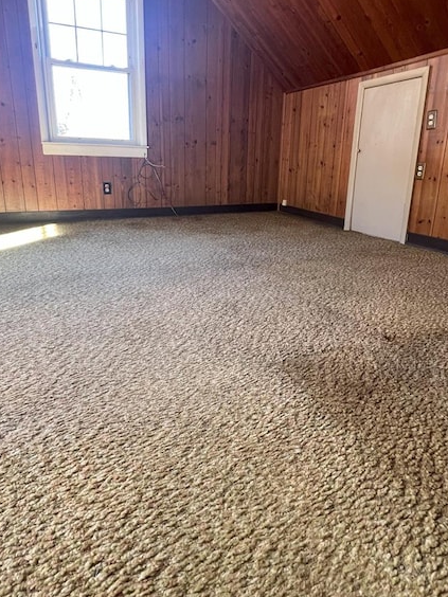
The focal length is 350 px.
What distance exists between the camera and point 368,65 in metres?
3.09

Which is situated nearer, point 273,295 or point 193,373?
point 193,373

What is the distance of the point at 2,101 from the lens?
3062 millimetres

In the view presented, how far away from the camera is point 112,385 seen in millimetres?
1163

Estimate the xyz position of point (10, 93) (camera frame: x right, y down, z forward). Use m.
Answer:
(-2.00, -1.92, 3.06)

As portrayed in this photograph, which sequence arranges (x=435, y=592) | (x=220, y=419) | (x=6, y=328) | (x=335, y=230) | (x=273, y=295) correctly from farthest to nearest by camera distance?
(x=335, y=230), (x=273, y=295), (x=6, y=328), (x=220, y=419), (x=435, y=592)

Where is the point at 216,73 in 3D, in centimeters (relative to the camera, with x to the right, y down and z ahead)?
(-9, -261, 377)

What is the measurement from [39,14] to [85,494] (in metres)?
4.01

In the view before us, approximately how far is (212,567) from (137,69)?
408 centimetres

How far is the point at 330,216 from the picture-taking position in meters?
3.91

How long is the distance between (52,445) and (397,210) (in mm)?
3220

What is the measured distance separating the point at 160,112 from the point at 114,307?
2877 mm

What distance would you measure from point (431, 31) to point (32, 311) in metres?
3.34

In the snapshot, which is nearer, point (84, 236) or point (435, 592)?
point (435, 592)

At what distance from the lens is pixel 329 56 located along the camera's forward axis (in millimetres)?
3259

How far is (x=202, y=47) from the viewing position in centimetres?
362

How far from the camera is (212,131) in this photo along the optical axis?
3.98m

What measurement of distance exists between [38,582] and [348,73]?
4.16 meters

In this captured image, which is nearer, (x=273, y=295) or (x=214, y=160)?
(x=273, y=295)

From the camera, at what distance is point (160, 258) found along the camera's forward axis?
246cm

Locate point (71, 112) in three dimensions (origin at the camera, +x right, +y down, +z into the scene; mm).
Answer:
(-1554, -1910, 3372)

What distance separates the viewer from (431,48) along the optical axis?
8.52 ft

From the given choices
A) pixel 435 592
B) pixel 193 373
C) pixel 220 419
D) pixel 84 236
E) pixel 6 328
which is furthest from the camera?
pixel 84 236
